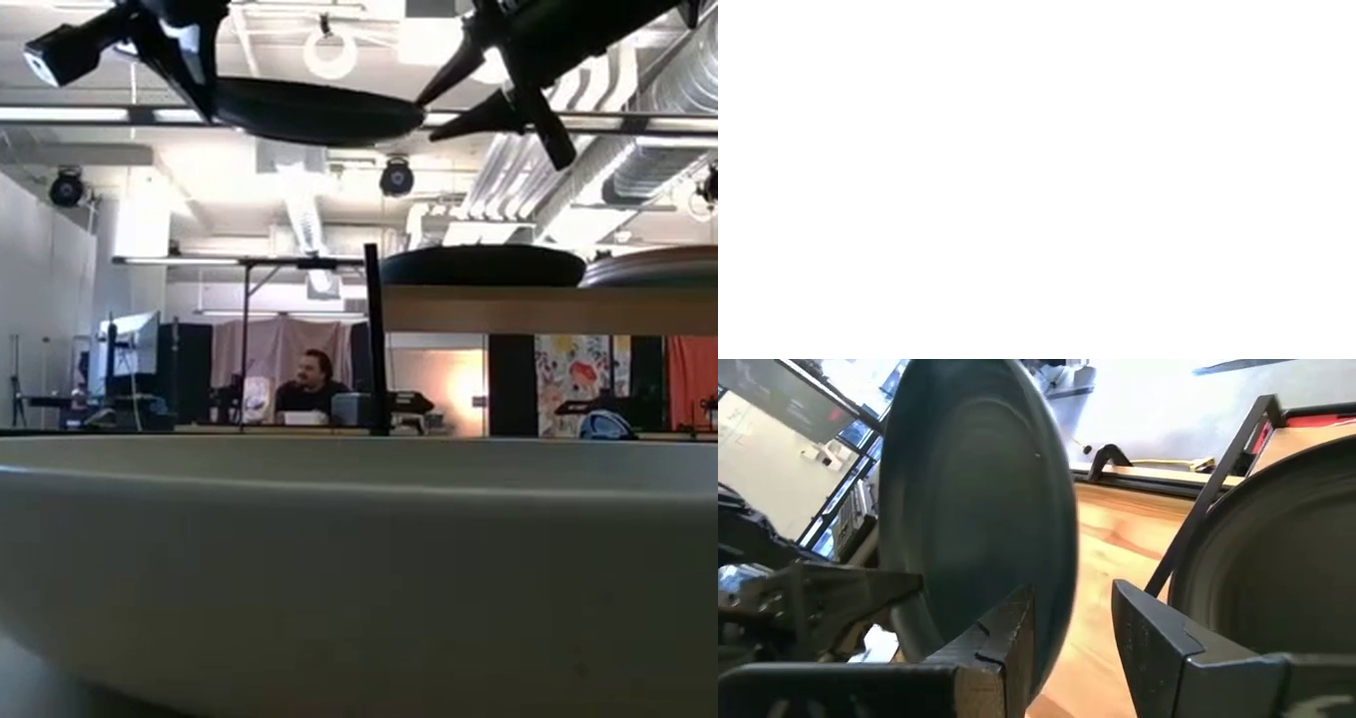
the thin black shelf post at (1217, 490) camera depth ... 218 mm
gripper-frame vertical shift to the thin black shelf post at (1217, 490) ... up: 10 mm
the thin black shelf post at (1217, 490) sideways distance from gripper ... right: 107 mm
